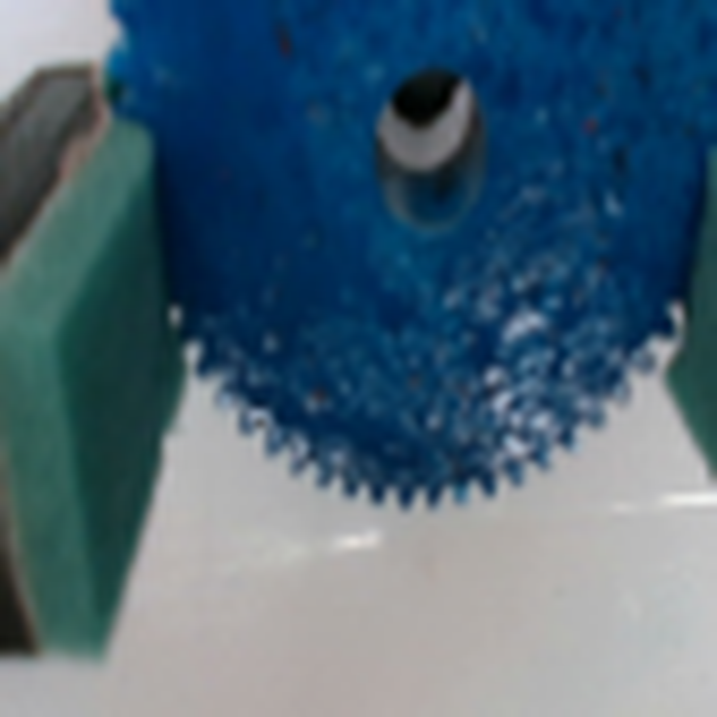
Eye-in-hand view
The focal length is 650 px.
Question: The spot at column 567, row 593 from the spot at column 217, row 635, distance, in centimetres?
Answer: ~21.0 cm

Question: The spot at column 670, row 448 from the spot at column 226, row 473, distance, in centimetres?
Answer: ~25.0 cm

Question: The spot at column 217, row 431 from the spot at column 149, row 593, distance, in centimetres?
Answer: ~11.2 cm

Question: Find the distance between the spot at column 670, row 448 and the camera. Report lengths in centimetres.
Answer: ~35.1 cm

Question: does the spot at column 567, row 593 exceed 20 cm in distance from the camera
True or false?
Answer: true

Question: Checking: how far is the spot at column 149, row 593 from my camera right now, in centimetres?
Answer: ~35.0 cm

